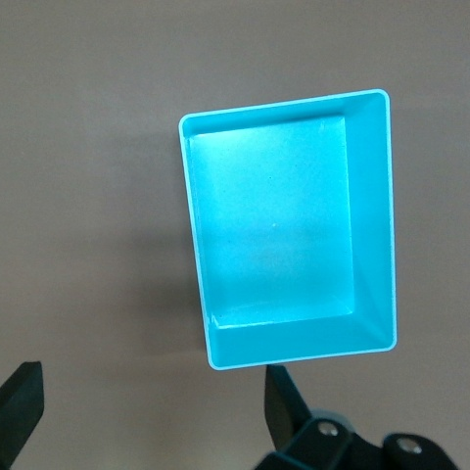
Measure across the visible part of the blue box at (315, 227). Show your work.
Actual size ≈ 26.0 cm
Opposite edges: (194, 243), (393, 218)
Size in pixels = sqrt((393 - 194)^2 + (243 - 218)^2) = 201 px
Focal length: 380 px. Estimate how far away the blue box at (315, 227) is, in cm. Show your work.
Depth = focal length * actual size / size in pixels = 380 * 26.0 / 201 = 49.2 cm
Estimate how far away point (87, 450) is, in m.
0.619
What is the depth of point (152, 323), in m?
0.578
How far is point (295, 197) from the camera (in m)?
0.542
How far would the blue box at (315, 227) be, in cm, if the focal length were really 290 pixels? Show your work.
Depth = focal length * actual size / size in pixels = 290 * 26.0 / 201 = 37.5 cm
